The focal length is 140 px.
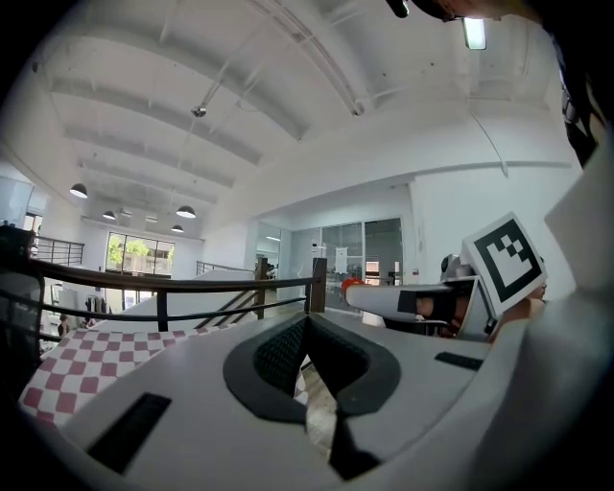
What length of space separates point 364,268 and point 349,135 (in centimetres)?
288.3

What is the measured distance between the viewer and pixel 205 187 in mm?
4302

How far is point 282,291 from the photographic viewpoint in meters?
4.49

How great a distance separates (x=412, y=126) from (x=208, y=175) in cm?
503.3

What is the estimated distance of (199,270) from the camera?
5.46 m

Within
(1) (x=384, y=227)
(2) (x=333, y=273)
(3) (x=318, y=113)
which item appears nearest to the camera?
(3) (x=318, y=113)

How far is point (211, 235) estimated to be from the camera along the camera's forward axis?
5378 mm

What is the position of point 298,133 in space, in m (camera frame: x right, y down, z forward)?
(-0.143, -2.197, 2.474)

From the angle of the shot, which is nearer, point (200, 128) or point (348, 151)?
point (348, 151)

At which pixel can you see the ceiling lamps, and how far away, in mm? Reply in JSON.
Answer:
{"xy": [184, 212], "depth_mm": 3156}

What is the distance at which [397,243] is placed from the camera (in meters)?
3.19

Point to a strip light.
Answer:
(472, 32)

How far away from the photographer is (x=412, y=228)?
9.141ft

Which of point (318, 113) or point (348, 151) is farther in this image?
point (318, 113)

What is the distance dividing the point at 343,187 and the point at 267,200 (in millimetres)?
1712

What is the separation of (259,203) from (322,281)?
221.4cm

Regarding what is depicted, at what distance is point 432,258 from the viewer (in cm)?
112.1

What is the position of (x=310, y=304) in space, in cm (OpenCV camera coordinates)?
(5.5, 77.9, 178.0)

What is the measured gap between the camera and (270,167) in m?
3.12
